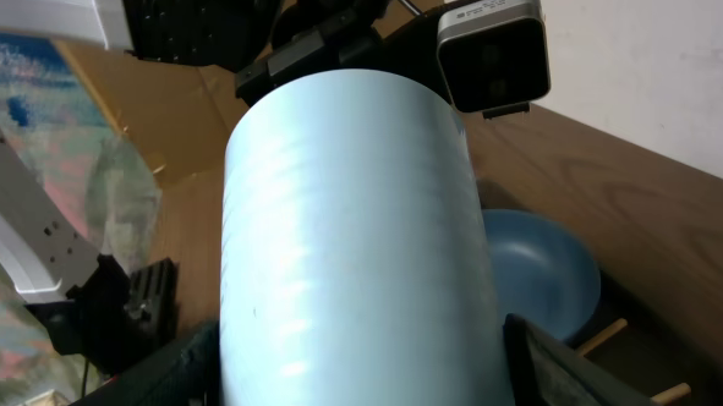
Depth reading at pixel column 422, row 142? 3.9 inches
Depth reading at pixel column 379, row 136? 3.8 inches
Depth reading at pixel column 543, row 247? 17.9 inches
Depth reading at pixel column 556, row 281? 17.0 inches
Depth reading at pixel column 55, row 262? 14.9 inches
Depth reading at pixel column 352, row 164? 3.6 inches
